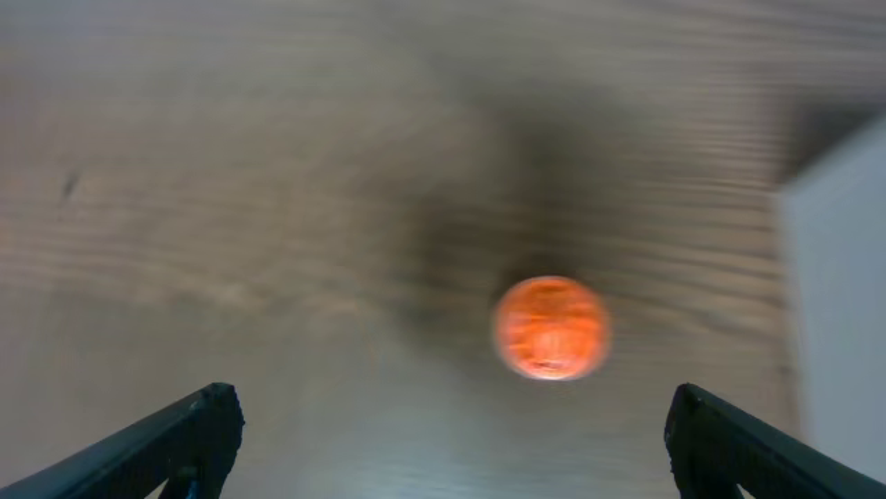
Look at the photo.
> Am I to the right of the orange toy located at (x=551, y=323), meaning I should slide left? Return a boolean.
false
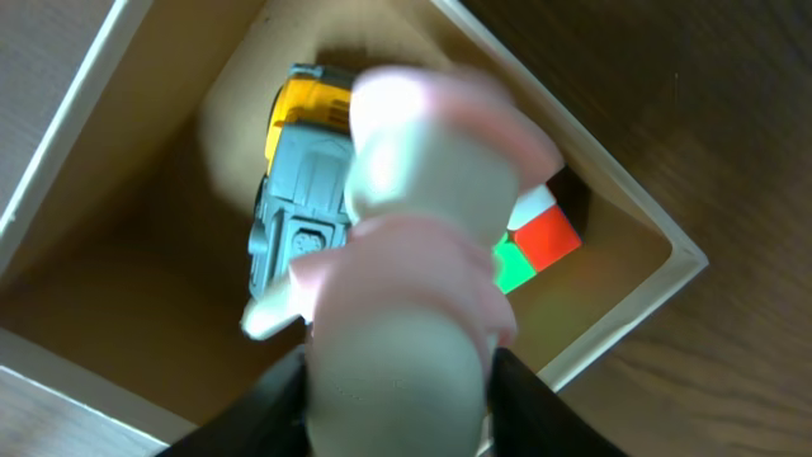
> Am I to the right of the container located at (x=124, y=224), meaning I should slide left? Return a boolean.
true
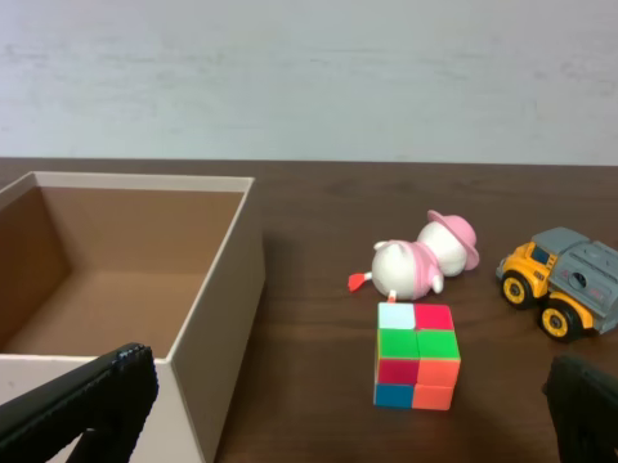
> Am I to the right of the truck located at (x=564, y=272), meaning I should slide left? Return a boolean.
false
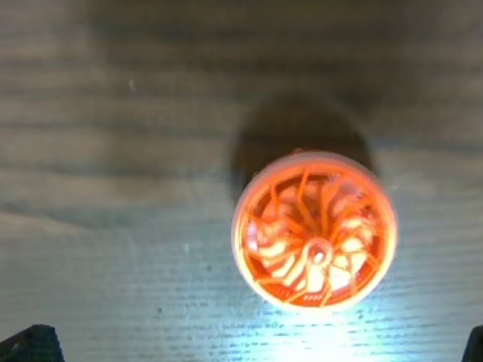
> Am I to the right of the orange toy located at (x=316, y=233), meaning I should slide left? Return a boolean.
false
